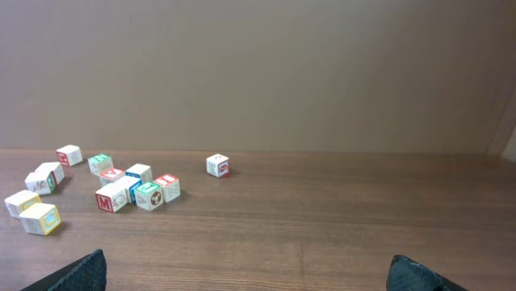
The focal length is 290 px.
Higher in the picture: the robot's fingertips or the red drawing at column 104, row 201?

the red drawing at column 104, row 201

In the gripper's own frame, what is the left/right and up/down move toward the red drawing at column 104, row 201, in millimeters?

left: 212 mm, down: 160 mm

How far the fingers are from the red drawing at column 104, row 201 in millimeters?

394 mm

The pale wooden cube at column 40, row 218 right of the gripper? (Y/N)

N

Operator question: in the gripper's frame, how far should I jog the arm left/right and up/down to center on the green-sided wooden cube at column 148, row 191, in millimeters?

left: 147 mm, down: 146 mm

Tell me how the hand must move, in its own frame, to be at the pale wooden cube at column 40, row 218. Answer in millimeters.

left: 269 mm, down: 150 mm, forward: 236 mm

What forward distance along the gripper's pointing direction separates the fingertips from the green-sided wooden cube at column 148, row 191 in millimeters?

299 mm

